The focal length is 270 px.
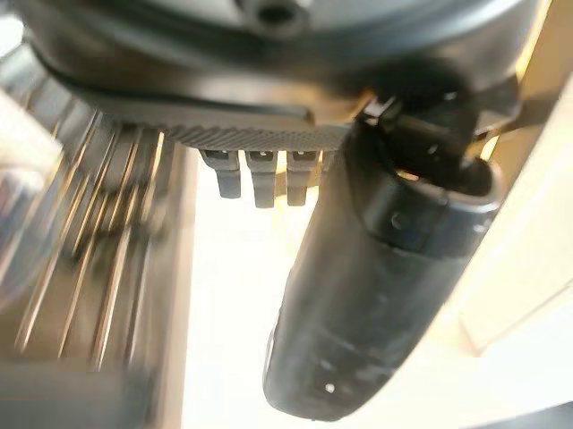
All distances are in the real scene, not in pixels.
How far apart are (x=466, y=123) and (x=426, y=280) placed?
0.106ft

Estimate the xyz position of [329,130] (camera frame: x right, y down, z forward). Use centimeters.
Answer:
(0.8, -2.5, 6.9)

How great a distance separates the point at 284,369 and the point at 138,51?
8.2 cm

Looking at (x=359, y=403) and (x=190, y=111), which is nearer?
(x=190, y=111)

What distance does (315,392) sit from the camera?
7.8cm

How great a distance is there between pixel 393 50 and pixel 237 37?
0.03 m

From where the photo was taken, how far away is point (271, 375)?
0.09 meters

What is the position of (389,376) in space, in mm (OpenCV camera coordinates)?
(25, 41, 74)

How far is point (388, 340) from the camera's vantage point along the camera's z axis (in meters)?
0.07

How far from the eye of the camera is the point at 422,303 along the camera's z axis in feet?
0.20

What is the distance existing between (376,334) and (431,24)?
6.2cm

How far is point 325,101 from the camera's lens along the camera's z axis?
52 millimetres

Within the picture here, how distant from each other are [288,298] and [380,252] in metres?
0.03

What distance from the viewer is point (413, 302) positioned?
60 mm

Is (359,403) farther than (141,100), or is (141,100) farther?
(359,403)

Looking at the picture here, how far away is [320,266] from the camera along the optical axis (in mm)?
63

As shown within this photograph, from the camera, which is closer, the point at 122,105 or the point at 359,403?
the point at 122,105

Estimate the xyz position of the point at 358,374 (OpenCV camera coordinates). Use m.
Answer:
(0.016, 0.038, 0.071)

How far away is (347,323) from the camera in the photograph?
65 millimetres

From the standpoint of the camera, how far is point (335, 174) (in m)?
0.06

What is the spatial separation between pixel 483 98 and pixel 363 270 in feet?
0.13
